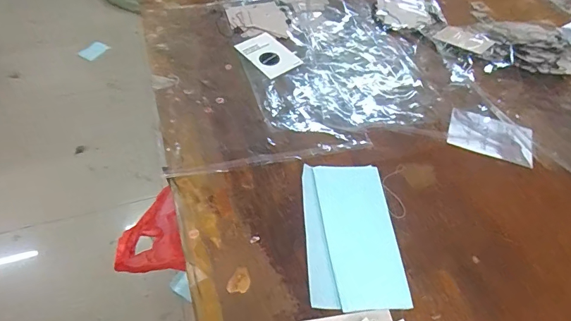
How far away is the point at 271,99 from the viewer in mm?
516

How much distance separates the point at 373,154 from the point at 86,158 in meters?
1.211

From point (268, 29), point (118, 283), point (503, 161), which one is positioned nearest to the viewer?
point (503, 161)

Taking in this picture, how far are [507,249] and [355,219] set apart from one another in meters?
0.155

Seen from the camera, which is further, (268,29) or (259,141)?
(268,29)

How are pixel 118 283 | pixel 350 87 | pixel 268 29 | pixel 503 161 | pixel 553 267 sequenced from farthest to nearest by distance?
pixel 118 283, pixel 268 29, pixel 350 87, pixel 503 161, pixel 553 267

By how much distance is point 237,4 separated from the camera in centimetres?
65.0

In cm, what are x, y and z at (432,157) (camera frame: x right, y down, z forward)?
(17.5, -0.3, 47.1)

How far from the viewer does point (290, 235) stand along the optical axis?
394mm

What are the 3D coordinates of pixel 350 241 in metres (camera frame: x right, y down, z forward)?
(0.065, 0.081, 0.396)

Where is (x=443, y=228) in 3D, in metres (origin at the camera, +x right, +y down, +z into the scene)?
(0.165, 0.072, 0.415)

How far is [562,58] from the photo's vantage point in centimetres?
58.2

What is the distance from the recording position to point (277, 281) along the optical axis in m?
0.364

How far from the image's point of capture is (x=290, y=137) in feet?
1.579

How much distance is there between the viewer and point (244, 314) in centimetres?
34.5

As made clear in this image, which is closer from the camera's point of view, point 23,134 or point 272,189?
point 272,189

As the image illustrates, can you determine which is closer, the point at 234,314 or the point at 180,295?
the point at 234,314

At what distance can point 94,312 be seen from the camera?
1.044 metres

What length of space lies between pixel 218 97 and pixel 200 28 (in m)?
0.160

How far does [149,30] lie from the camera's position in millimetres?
611

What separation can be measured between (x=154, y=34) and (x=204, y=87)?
15.0cm

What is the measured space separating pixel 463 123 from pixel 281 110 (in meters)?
0.234

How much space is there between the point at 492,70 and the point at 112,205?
1146mm
